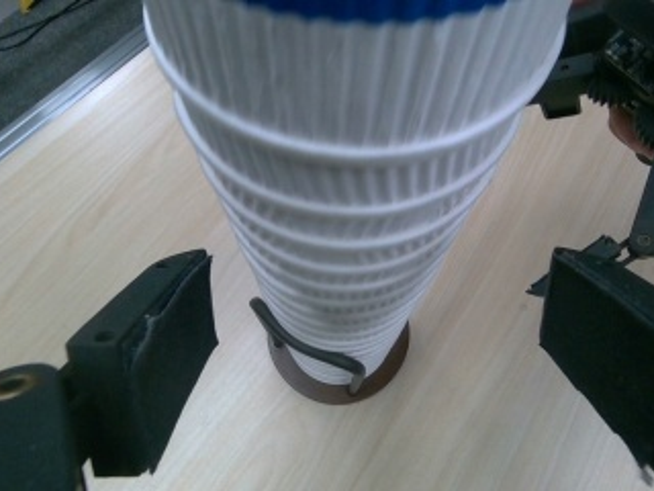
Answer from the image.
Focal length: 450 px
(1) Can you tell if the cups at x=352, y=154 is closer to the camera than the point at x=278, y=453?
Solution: Yes
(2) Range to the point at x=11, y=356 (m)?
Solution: Approx. 0.333 m
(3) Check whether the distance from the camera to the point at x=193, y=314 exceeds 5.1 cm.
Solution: Yes
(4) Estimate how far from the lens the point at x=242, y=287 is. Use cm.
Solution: Approx. 36.1 cm
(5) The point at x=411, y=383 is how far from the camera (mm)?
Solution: Approx. 332 mm
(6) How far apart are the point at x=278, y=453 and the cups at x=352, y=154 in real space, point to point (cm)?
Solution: Approx. 28.5 cm
